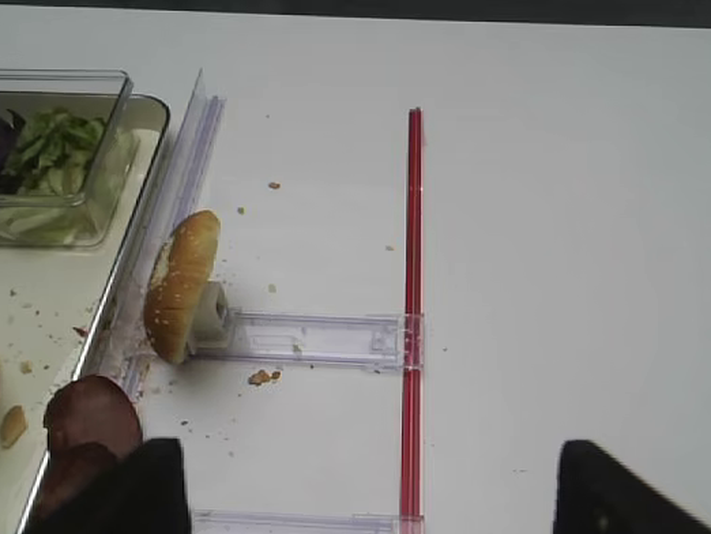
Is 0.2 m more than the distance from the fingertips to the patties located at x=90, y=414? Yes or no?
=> No.
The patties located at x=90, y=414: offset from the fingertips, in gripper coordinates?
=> 0.140 m left, 0.099 m down and 0.193 m forward.
